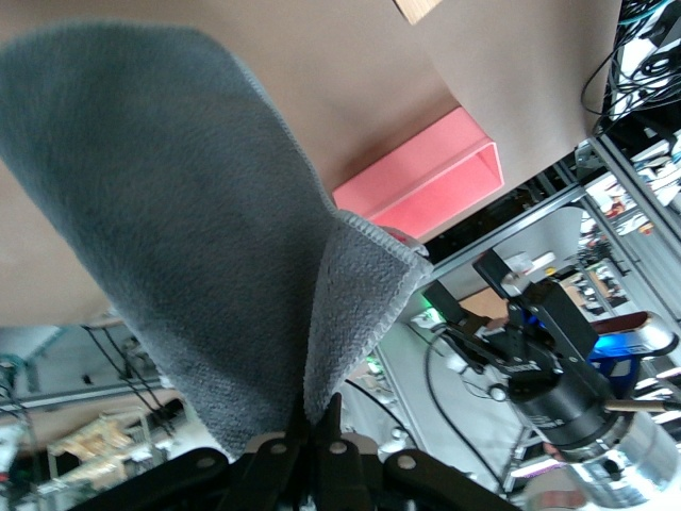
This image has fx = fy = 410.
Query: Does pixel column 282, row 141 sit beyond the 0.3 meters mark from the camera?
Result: no
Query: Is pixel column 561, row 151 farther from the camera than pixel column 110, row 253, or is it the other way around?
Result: pixel column 561, row 151
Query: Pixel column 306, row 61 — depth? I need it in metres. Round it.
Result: 0.54
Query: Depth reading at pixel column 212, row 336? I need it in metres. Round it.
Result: 0.16
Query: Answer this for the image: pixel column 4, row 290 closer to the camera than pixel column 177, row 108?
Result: no
